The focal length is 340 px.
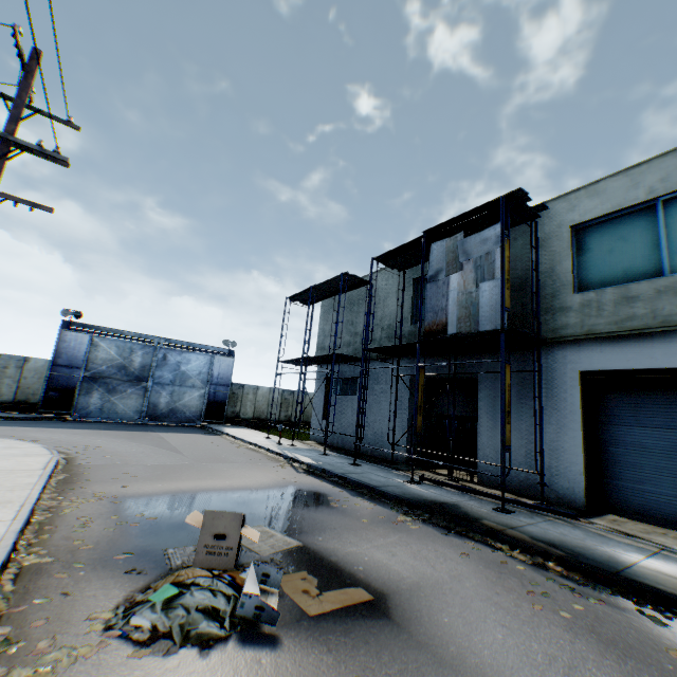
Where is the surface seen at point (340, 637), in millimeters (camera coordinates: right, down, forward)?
(16, 3102, 3514)

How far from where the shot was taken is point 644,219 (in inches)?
384

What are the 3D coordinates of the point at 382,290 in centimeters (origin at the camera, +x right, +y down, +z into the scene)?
(241, -264, 1858)

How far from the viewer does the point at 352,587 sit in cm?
452

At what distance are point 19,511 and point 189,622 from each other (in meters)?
4.10

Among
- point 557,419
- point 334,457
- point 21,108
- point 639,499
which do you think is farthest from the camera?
point 334,457

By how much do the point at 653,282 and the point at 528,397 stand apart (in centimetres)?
464

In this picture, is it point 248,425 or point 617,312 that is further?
point 248,425

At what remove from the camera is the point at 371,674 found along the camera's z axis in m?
3.06

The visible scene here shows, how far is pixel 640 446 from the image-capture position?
29.8 ft

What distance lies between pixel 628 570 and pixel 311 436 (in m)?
17.7

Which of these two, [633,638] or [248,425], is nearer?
[633,638]

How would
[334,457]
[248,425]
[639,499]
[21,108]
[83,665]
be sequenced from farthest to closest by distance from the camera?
[248,425] > [334,457] > [639,499] > [21,108] > [83,665]

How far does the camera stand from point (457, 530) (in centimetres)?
725

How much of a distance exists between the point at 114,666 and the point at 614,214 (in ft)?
47.2

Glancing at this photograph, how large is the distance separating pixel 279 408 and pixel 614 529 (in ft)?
84.3

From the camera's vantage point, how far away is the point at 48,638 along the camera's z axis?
3.08 meters

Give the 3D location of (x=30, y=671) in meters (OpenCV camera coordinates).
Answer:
(-2.47, 2.67, 2.71)

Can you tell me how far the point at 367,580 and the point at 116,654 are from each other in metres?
3.02

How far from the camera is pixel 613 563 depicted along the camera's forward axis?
577 centimetres

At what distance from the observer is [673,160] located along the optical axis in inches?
367

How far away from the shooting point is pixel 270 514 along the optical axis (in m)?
7.14

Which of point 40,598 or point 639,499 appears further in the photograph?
point 639,499
